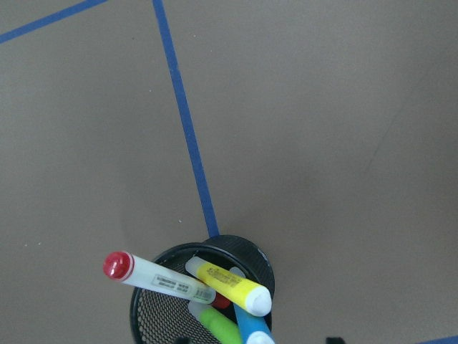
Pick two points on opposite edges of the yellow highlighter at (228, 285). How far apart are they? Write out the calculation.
True span ≈ 1.4 cm
Edge pixels: (223, 295), (236, 274)
Apparent span = sqrt((236 - 223)^2 + (295 - 274)^2) = 25 px
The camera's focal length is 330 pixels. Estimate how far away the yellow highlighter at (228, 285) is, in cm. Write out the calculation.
Distance = focal length * true span / apparent span = 330 * 1.4 / 25 = 18.5 cm
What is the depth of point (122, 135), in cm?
33.0
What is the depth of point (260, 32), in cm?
31.4
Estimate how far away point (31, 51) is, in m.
0.360
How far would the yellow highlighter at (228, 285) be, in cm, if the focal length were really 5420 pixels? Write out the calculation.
Distance = focal length * true span / apparent span = 5420 * 1.4 / 25 = 303.5 cm
